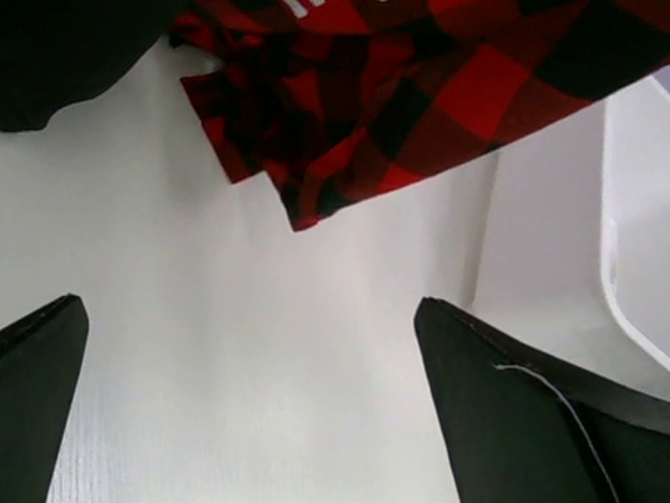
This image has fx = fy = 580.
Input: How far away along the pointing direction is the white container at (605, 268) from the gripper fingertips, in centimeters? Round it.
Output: 19
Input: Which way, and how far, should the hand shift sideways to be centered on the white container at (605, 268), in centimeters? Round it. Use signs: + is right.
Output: 27
